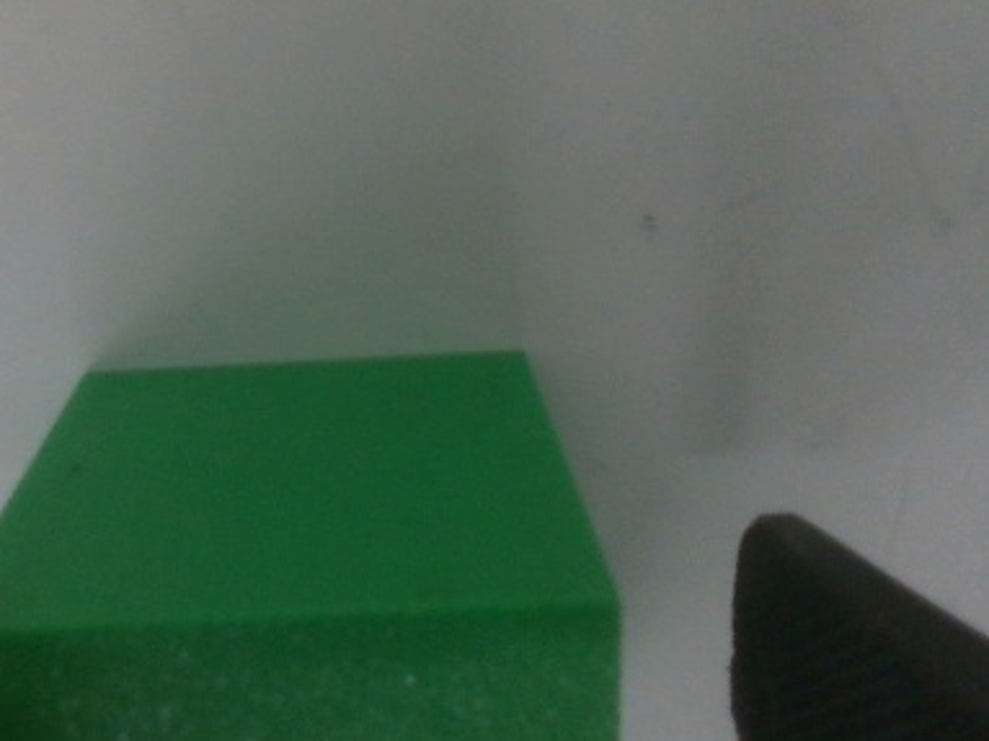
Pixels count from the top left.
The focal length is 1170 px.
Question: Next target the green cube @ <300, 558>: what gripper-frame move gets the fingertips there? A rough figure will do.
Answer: To land the fingertips on the green cube @ <300, 558>, translate the gripper 9 millimetres left, 20 millimetres up and 21 millimetres back.

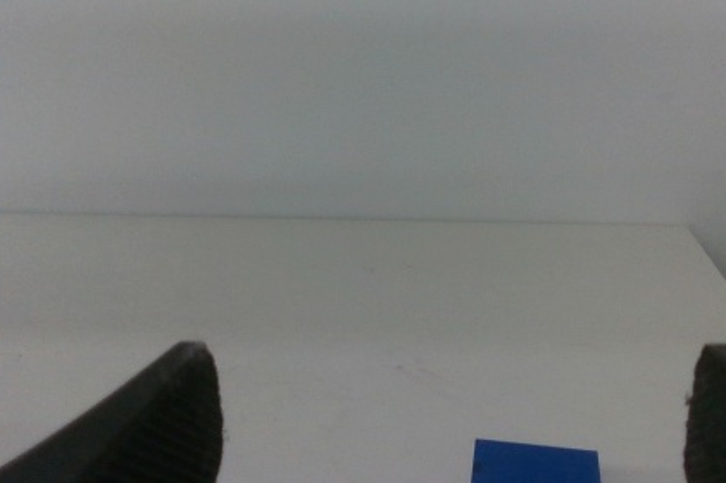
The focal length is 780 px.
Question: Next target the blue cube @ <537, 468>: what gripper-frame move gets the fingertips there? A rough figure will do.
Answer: To land the fingertips on the blue cube @ <537, 468>, translate the gripper 45 millimetres right, 151 millimetres down and 168 millimetres forward.

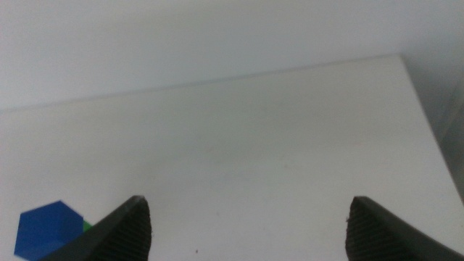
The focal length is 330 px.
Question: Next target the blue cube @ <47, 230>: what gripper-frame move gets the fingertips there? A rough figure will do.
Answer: To land the fingertips on the blue cube @ <47, 230>, translate the gripper 218 millimetres left, 166 millimetres down and 213 millimetres forward.

